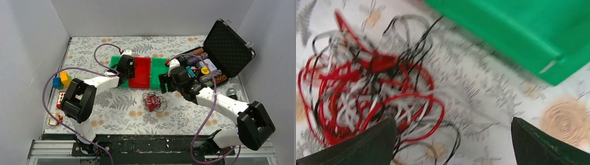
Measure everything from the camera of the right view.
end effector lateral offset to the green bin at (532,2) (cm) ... 6.7 right
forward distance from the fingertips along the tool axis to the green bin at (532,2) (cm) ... 10.5
